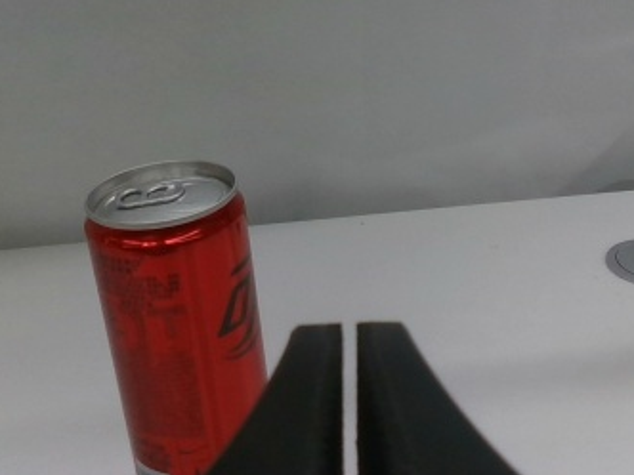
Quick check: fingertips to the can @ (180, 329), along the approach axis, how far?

15.4 cm

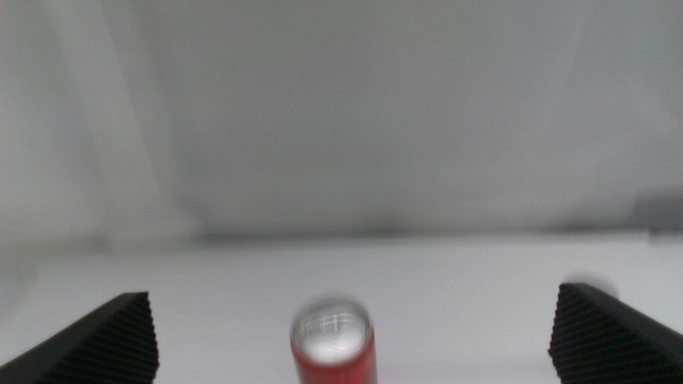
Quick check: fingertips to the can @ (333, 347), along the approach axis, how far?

15.6 cm

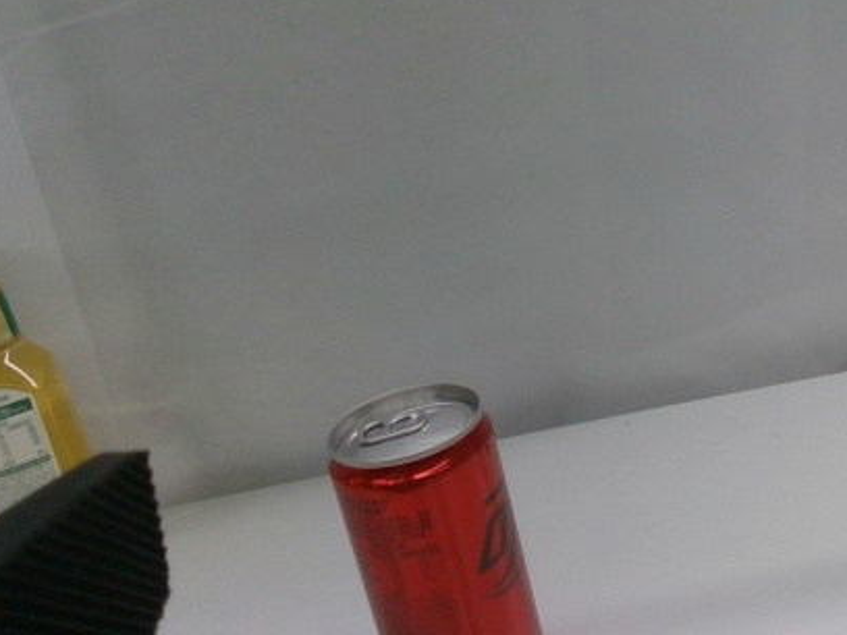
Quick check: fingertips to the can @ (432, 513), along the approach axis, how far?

14.9 cm

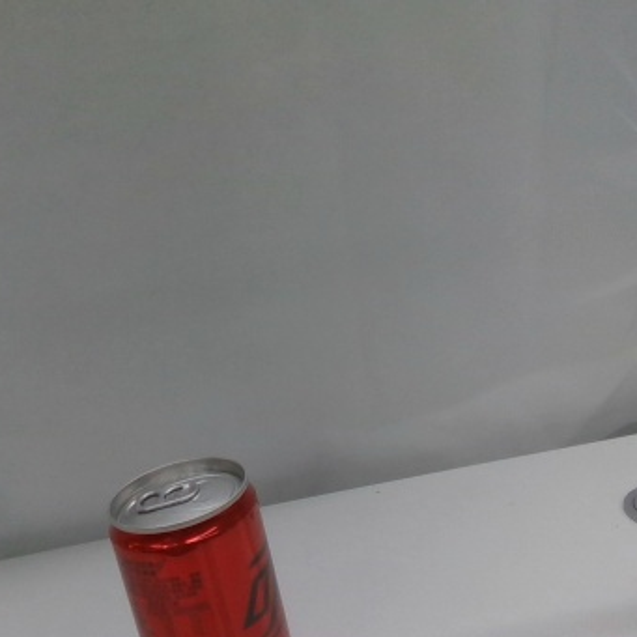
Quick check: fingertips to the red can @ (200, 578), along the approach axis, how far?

14.8 cm

